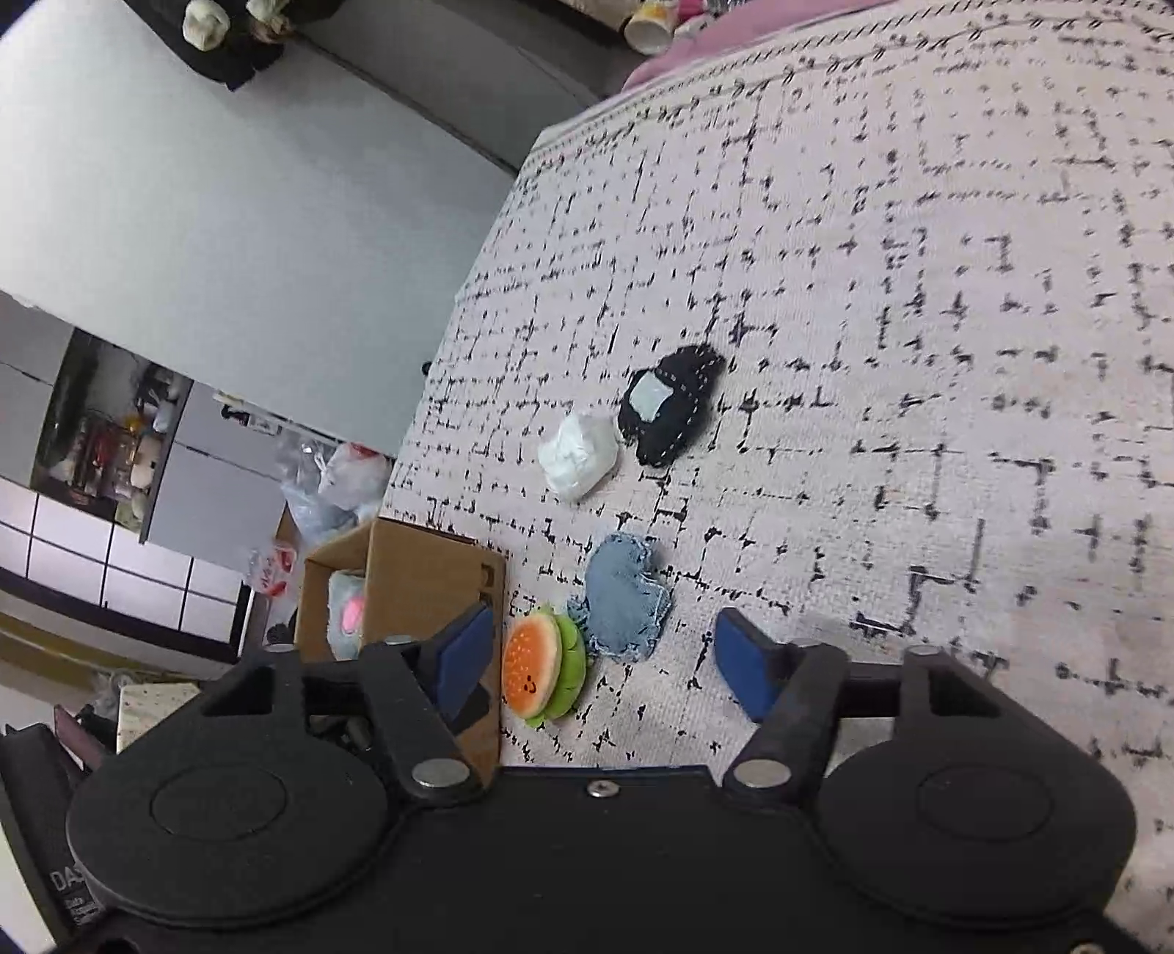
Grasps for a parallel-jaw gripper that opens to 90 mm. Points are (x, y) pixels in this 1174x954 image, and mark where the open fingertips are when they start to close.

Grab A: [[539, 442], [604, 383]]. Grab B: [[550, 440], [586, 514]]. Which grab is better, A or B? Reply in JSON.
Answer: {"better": "B", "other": "misses"}

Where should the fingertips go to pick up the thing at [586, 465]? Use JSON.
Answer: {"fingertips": [[541, 506], [627, 410]]}

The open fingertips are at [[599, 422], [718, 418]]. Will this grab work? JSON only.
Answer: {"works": false, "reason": "slips"}

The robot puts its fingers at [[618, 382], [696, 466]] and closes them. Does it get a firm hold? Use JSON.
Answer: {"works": true}

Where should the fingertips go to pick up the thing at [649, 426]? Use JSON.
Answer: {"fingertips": [[646, 363], [695, 442]]}

